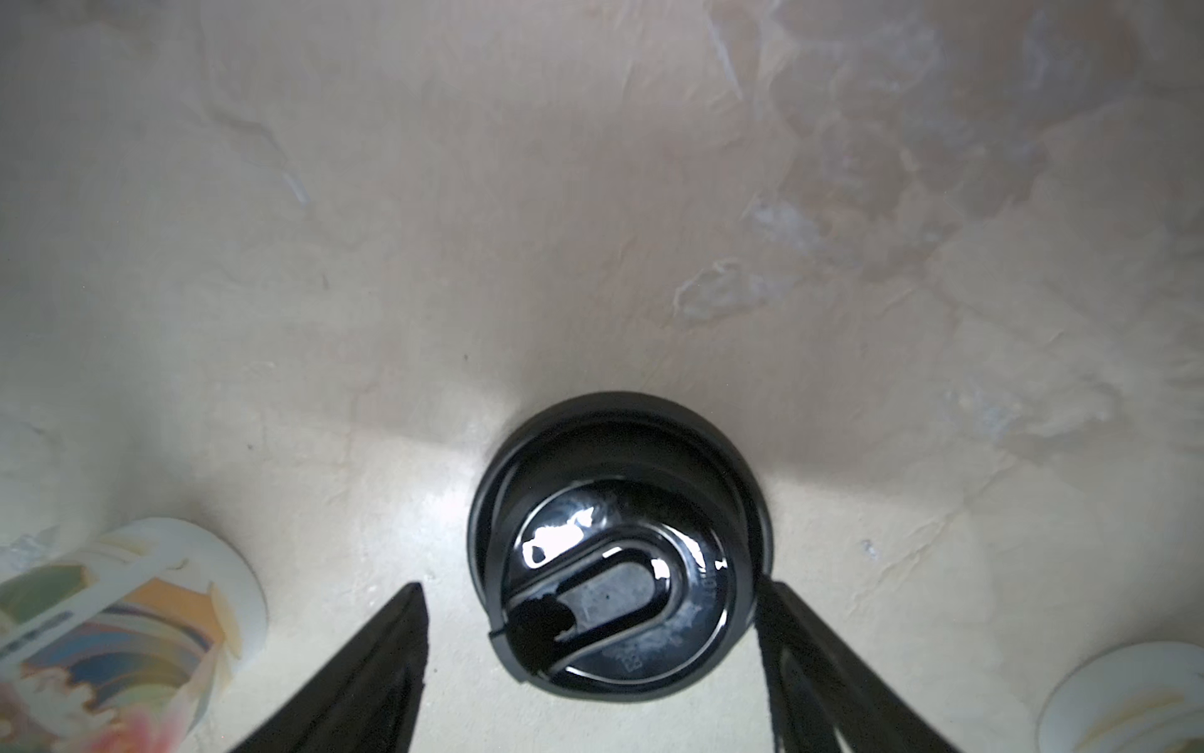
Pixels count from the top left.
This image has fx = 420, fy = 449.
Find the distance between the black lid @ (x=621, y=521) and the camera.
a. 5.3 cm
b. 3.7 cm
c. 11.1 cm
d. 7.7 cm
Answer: c
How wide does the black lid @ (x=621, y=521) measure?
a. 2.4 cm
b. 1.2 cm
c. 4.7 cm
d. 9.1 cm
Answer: d
